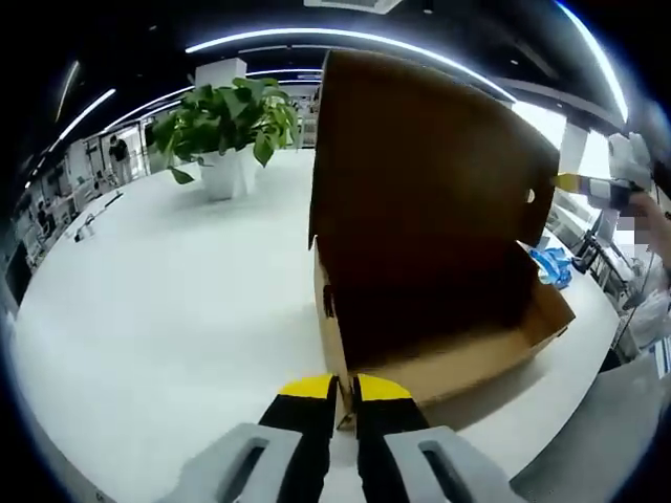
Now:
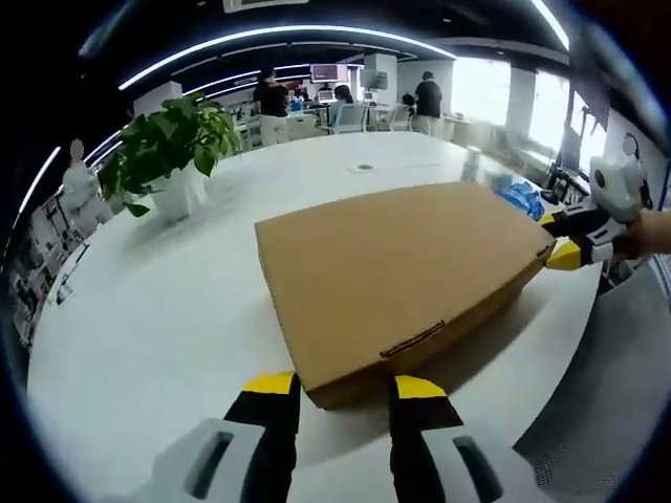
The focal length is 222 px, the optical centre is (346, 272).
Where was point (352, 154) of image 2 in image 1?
hidden
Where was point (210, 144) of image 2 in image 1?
[270, 133]
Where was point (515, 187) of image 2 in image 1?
[550, 251]
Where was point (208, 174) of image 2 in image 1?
[263, 163]
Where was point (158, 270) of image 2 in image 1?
[191, 245]
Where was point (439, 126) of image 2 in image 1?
hidden
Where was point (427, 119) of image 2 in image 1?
hidden
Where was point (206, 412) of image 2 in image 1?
[215, 403]
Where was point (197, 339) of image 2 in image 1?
[221, 328]
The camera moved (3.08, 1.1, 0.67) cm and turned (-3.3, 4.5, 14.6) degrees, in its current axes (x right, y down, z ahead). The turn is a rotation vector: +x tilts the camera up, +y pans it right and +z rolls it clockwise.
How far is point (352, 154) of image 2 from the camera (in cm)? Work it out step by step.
In image 1: hidden, so can't triangulate
Depth ≈ 64.5 cm
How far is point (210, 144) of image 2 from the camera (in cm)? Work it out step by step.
In image 1: (270, 133)
Lens distortion: too large to triangulate
Depth ≈ 34.9 cm
